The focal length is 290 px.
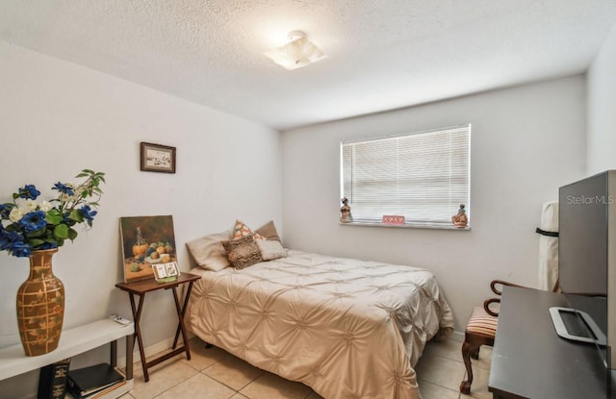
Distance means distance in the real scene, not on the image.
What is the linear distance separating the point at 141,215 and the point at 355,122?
254 centimetres

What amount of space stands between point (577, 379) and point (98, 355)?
2913 mm

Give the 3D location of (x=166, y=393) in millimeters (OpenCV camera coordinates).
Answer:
(-1017, 1403, 2061)

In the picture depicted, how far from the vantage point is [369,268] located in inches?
113

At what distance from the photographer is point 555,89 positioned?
2.42m

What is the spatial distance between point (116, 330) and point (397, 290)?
6.86ft

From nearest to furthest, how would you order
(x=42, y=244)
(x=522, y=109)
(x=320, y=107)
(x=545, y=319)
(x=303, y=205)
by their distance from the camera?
(x=545, y=319) < (x=42, y=244) < (x=522, y=109) < (x=320, y=107) < (x=303, y=205)

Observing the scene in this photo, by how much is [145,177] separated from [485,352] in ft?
11.4

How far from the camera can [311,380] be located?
6.34 ft

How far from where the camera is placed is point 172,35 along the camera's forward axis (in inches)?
70.4

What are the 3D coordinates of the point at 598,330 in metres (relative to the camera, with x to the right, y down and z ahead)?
(1.04, 0.47, 1.03)

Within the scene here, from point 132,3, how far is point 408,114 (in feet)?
8.57

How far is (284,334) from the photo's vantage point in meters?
2.11

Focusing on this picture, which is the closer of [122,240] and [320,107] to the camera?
[122,240]

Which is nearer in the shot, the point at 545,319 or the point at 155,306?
the point at 545,319

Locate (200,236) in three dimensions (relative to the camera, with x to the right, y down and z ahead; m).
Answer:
(-1.15, 0.39, 3.05)

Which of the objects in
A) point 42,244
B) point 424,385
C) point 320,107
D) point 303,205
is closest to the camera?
point 42,244

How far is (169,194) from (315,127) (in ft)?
6.69

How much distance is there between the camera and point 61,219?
1.76m

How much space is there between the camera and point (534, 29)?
1.72m

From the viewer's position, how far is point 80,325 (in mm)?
2154

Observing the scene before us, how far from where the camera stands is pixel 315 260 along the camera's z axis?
330cm

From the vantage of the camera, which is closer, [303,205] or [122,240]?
[122,240]
